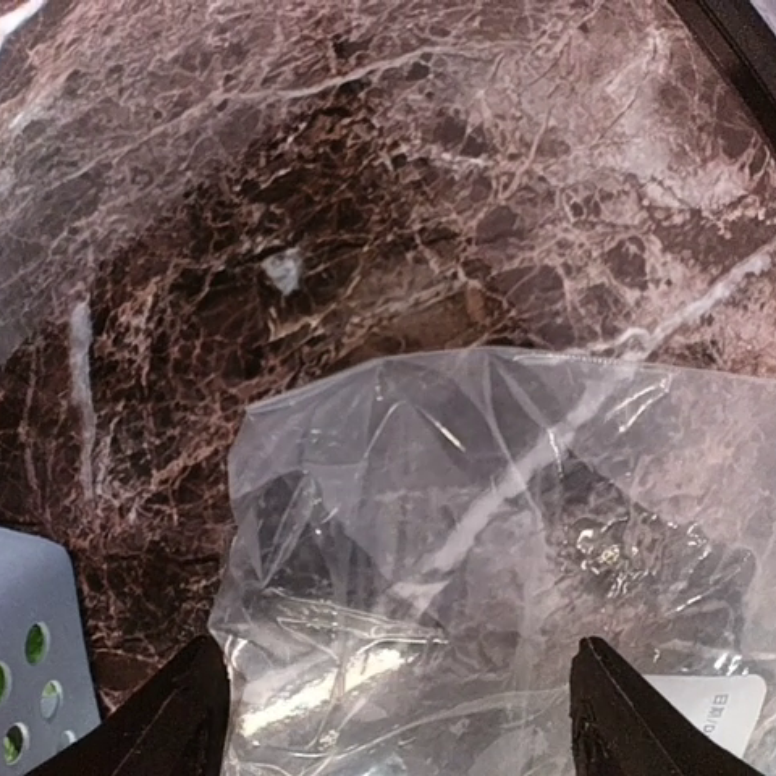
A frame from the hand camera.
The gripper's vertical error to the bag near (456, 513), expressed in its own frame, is 2 cm up.
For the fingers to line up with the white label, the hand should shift 8 cm right.
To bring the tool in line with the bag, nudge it right.
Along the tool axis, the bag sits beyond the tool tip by 2 cm.
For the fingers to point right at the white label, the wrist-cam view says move down.
